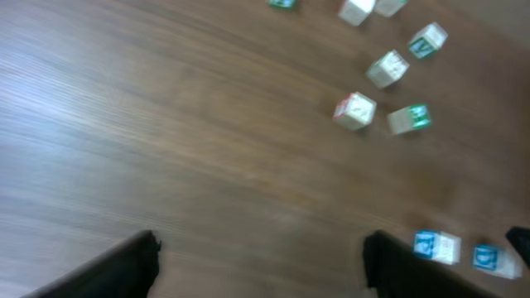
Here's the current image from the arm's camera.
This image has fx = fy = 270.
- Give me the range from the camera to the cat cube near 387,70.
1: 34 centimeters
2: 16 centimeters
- 1
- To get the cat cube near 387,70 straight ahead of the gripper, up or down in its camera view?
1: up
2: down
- 1
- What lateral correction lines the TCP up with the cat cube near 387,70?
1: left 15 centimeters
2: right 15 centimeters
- 2
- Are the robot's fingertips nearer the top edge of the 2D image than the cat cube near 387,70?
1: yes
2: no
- 2
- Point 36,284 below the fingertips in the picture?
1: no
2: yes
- 2
